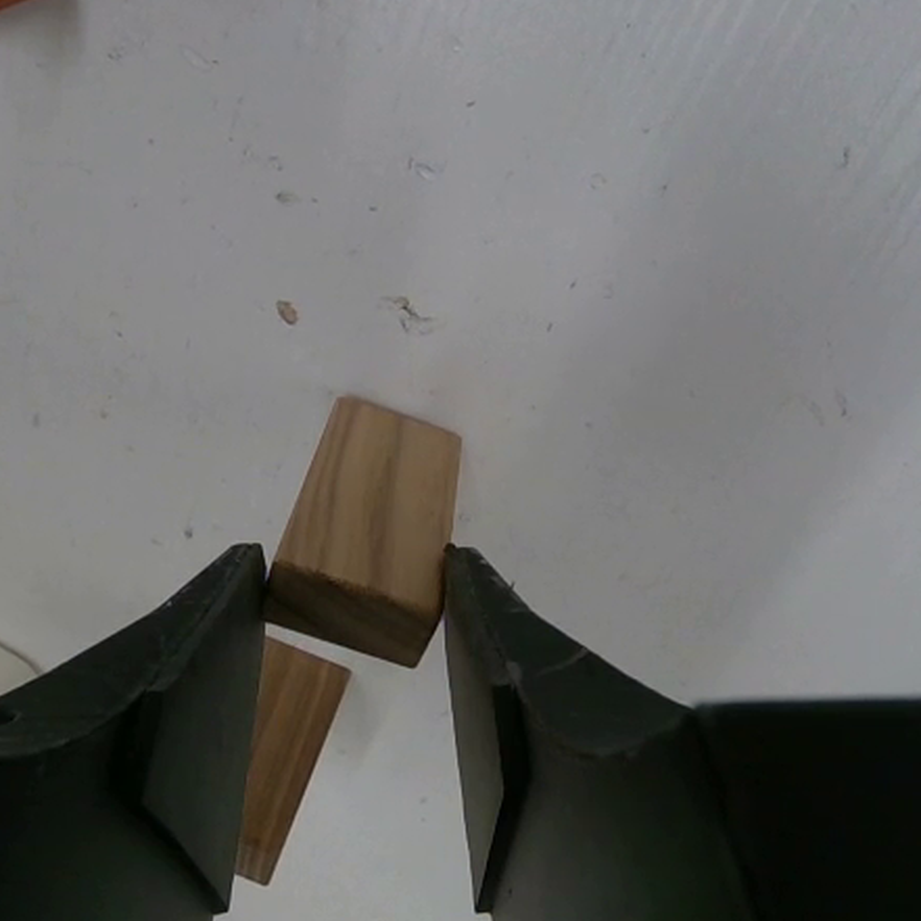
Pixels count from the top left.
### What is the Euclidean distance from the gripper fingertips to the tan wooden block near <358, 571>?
10 mm.

